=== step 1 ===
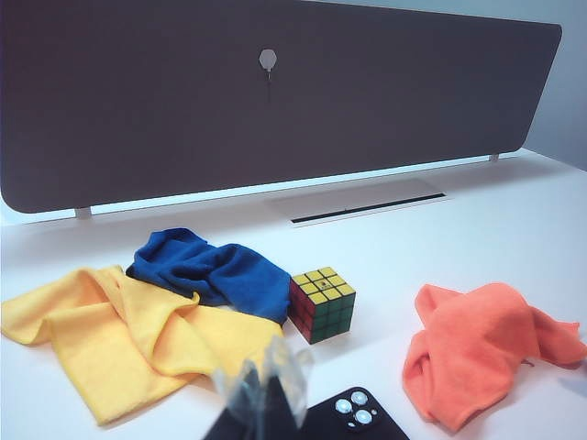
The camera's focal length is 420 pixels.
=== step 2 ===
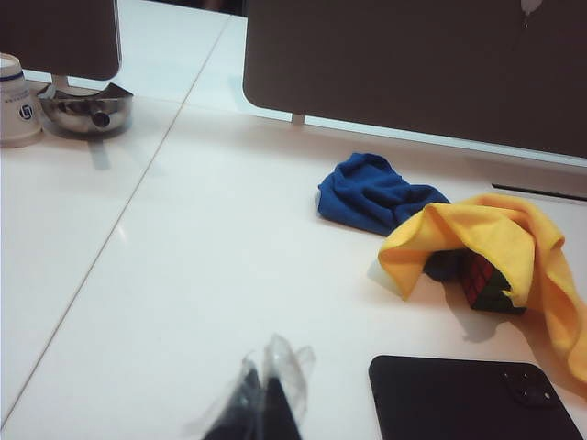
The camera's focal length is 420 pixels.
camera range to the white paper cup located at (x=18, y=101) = 0.516 m
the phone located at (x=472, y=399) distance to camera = 0.341 m
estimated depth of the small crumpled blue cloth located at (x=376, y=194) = 0.521 m
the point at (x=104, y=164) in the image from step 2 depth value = 0.538 m
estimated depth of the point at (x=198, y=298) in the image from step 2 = 0.388 m
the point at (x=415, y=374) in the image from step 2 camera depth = 0.350 m
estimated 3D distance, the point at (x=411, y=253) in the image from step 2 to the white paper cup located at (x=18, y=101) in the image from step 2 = 0.505 m
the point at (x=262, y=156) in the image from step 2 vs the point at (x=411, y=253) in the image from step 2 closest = The point at (x=411, y=253) in the image from step 2
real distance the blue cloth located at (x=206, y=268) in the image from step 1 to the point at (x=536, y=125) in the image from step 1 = 1.135 m
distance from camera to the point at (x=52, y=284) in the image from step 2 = 0.373 m
